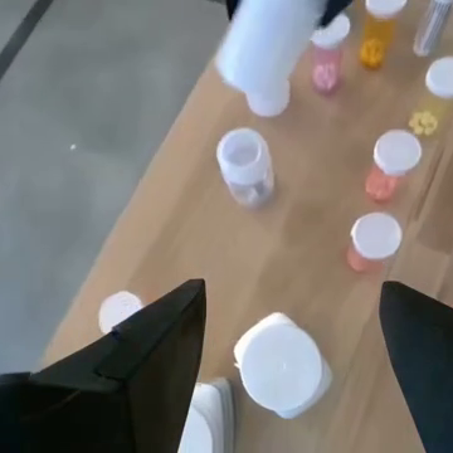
Before approaching the large white-capped bottle located at (281, 369), the arm must first move 0.3 centimetres left and 7.2 centimetres down.
Along the gripper's pointing direction, the large white-capped bottle located at (281, 369) lies ahead of the fingertips by 6.1 centimetres.
